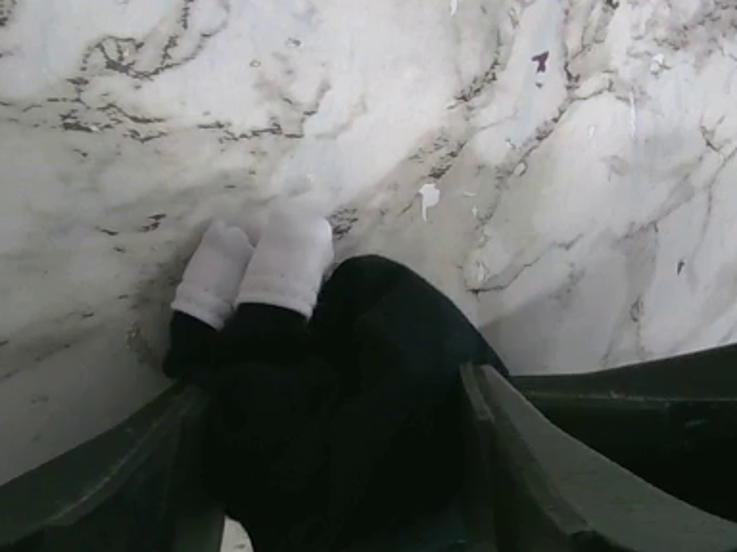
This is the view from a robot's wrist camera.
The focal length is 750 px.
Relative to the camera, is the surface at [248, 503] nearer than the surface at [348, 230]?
yes

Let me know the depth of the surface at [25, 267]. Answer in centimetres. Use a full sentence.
The depth of the surface at [25, 267] is 11.9 centimetres.

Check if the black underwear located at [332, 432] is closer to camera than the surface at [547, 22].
yes

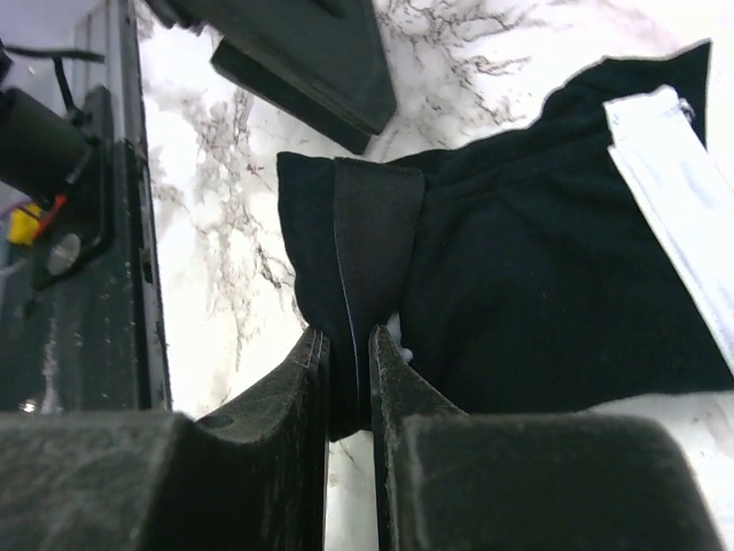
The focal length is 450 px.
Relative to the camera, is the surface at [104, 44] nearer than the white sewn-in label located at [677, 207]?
no

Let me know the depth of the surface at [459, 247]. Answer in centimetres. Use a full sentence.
The depth of the surface at [459, 247] is 15.7 centimetres.

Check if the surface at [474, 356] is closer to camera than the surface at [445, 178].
yes

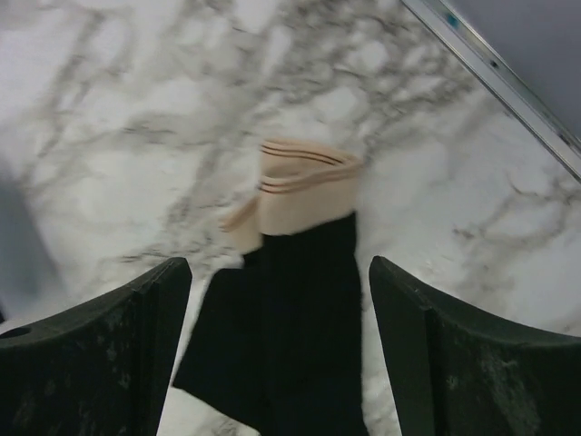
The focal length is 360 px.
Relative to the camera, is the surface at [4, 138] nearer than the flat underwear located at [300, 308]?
no

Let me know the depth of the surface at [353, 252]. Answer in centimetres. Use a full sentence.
The depth of the surface at [353, 252] is 24.5 centimetres.

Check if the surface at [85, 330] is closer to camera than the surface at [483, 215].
yes

